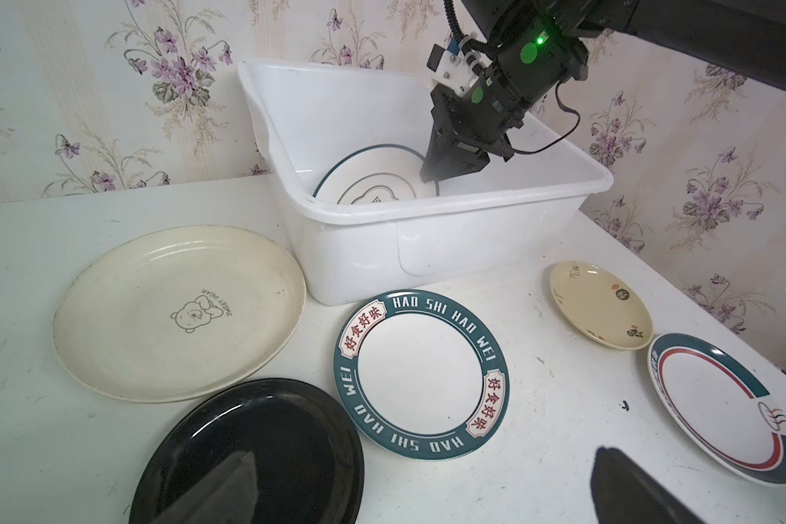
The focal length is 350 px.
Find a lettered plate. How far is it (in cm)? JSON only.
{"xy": [421, 373], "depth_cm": 35.9}
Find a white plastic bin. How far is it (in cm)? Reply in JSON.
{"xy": [325, 111], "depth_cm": 51.3}
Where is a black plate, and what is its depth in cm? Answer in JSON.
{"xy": [280, 419], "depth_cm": 29.0}
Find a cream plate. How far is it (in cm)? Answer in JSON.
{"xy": [600, 303], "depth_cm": 51.4}
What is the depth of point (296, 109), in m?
0.49
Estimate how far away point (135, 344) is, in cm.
31.0
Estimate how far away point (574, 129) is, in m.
0.76
